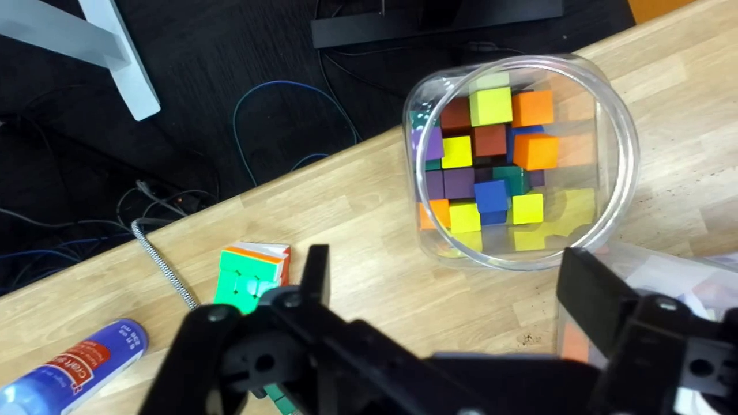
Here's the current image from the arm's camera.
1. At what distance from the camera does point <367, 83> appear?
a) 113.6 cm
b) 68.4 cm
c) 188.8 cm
a
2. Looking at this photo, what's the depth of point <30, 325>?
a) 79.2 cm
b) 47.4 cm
b
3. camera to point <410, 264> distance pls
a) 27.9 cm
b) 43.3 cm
b
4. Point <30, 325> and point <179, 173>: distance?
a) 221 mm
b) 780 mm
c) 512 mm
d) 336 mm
b
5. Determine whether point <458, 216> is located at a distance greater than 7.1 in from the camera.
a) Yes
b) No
a
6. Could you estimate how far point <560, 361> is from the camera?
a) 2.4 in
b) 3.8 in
b
